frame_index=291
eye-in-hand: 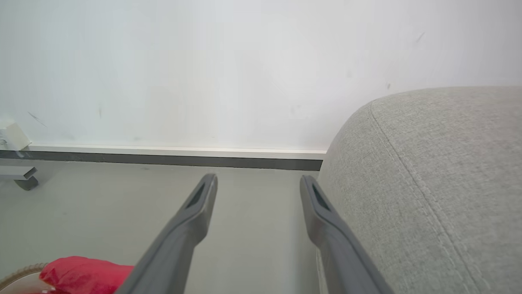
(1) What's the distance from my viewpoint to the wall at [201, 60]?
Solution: It's 501mm away.
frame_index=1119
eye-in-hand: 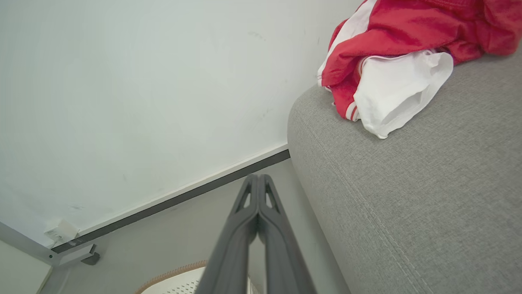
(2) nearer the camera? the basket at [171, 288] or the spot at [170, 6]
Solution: The basket at [171, 288].
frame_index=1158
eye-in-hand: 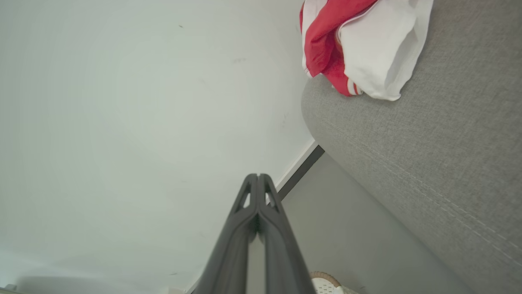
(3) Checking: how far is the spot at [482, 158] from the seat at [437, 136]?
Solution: I get 36mm.
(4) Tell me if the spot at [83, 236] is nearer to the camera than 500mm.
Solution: No.
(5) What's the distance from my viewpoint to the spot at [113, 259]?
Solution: 806mm, roughly.
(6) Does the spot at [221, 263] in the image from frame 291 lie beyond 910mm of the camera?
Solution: No.
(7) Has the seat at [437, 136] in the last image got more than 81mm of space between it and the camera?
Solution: Yes.
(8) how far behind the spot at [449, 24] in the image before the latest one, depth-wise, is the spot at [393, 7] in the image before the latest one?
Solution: The spot at [393, 7] in the image before the latest one is 43mm farther back.
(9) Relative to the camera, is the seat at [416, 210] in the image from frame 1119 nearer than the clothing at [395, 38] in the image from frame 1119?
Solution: Yes.
